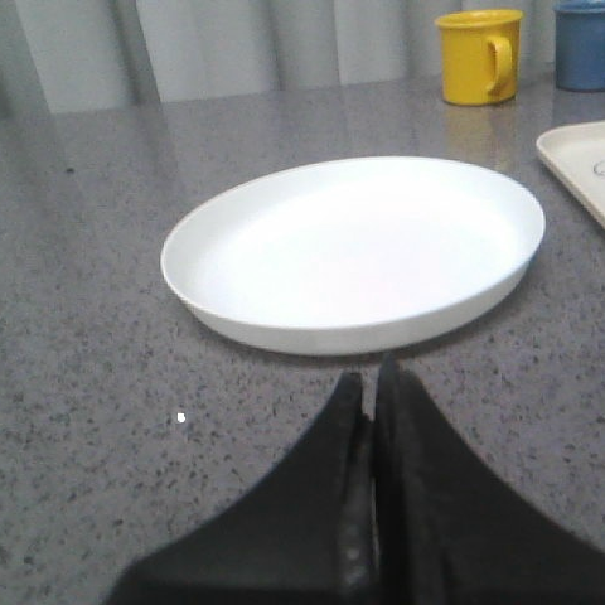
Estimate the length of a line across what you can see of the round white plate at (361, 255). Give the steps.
Physical span: about 17.0 cm
Opposite edges: (165, 275), (541, 237)
Span in the image = sqrt((541 - 165)^2 + (275 - 237)^2) = 378 px
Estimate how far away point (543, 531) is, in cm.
6.8
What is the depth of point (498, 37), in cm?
52.0
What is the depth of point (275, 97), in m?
0.664
